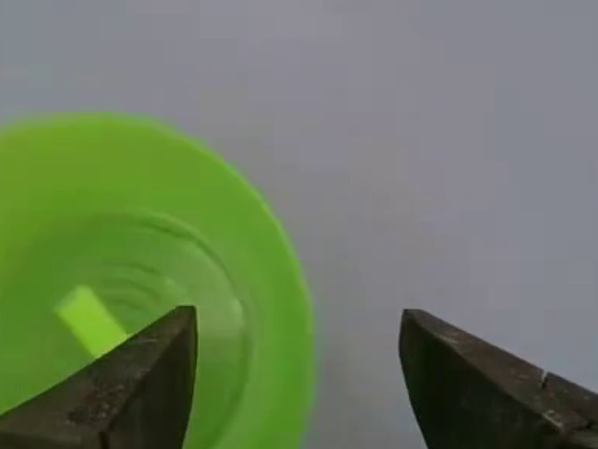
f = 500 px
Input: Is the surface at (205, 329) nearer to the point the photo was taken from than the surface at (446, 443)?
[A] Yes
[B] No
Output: [B] No
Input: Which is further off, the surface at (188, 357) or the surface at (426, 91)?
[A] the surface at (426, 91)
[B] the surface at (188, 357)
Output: [A] the surface at (426, 91)
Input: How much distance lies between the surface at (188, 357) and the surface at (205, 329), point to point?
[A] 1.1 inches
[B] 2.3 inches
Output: [B] 2.3 inches
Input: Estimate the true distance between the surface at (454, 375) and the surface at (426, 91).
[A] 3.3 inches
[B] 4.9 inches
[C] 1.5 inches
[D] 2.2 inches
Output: [B] 4.9 inches
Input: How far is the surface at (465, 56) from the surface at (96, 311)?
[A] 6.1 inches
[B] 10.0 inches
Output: [A] 6.1 inches
